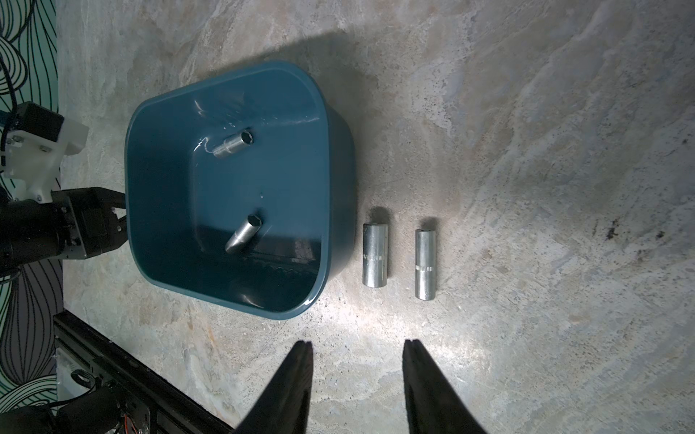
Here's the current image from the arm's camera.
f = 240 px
### Which way, and how far, should the hand shift sideways to be centered on the silver socket at [375, 232]?
The arm's lateral step to align the jaws with the silver socket at [375, 232] is 1.5 cm to the right.

### how far do I still have to push forward to be even with the silver socket at [375, 232]
The approach-axis offset between the TCP and the silver socket at [375, 232] is 9.6 cm.

